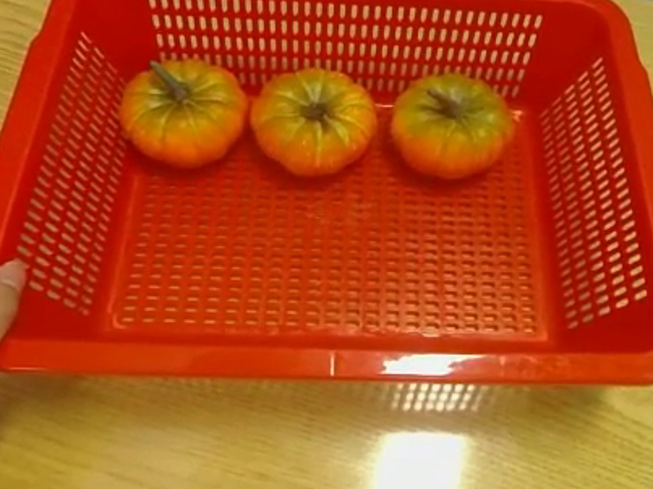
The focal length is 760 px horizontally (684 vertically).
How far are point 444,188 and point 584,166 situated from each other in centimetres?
9.3

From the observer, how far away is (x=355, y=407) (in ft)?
1.476

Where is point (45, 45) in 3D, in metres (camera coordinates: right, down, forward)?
(-0.157, -0.124, 0.420)

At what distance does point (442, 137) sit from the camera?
459mm

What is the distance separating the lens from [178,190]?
19.64 inches

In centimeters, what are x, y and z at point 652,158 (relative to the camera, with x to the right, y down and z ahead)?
(17.7, -5.1, 39.6)

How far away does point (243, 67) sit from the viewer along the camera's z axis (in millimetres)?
488

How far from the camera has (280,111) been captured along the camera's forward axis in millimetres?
464

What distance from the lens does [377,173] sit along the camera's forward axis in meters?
0.498

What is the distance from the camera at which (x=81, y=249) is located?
44.4 centimetres

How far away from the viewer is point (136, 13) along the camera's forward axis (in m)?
0.461

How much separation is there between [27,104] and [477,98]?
10.34 inches

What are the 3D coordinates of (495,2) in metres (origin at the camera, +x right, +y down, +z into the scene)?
(0.105, -0.167, 0.447)

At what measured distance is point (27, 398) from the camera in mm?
450

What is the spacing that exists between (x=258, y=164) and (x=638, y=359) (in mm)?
267
